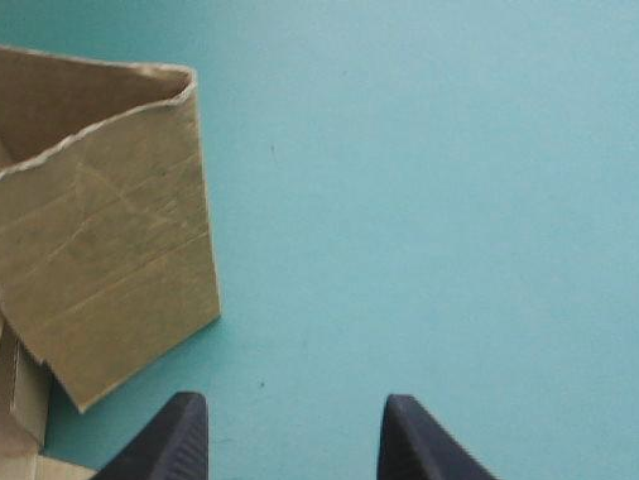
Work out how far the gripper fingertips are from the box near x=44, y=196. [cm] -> 15.9
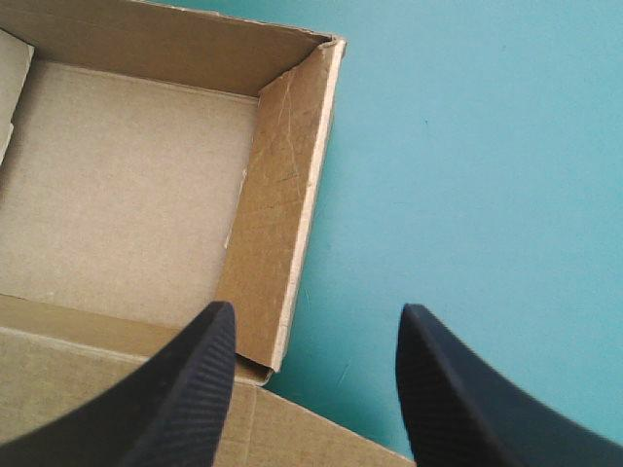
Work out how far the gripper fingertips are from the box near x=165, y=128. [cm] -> 28.6
